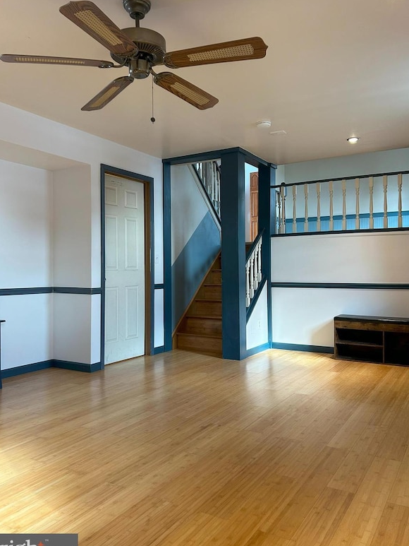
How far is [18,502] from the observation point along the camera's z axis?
229 cm

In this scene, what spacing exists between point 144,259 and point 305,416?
328 centimetres

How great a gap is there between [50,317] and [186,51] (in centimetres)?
397

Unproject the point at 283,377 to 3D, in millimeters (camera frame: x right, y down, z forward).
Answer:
(844, 1108, 4863)

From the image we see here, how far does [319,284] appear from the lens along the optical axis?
6.30 metres

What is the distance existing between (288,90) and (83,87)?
5.61ft

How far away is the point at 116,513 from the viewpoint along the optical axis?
2207 mm

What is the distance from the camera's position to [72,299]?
5.33 metres

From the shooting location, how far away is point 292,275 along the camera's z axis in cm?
651

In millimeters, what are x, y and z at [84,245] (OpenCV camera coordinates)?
(-1380, -317, 5230)

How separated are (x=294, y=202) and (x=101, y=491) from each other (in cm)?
493

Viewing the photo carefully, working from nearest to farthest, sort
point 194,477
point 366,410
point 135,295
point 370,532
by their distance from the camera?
point 370,532
point 194,477
point 366,410
point 135,295

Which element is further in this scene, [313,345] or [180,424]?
[313,345]

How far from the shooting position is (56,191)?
545 centimetres

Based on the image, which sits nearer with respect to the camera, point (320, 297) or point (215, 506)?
point (215, 506)

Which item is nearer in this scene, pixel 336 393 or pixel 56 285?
pixel 336 393

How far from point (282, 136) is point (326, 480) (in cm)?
381

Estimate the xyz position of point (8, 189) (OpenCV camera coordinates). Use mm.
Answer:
(-2155, -914, 4990)

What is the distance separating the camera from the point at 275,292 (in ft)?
21.8

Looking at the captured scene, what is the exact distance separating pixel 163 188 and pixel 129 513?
477 centimetres

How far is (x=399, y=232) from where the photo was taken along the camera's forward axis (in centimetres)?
575

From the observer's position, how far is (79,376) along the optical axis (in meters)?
5.01

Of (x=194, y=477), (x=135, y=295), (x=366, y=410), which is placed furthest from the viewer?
(x=135, y=295)
